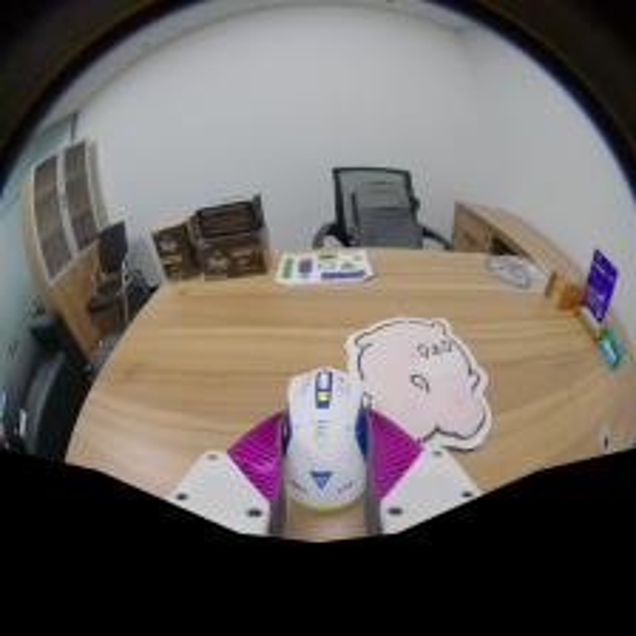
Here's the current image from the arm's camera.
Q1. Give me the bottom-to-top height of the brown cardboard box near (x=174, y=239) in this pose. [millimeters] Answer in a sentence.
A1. The brown cardboard box near (x=174, y=239) rises 143mm from the table.

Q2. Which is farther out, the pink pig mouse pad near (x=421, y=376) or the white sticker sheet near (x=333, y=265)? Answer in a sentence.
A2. Of the pink pig mouse pad near (x=421, y=376) and the white sticker sheet near (x=333, y=265), the one with the larger depth is the white sticker sheet.

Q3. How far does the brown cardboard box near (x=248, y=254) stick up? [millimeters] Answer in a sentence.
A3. As it sits, the brown cardboard box near (x=248, y=254) is 92mm tall.

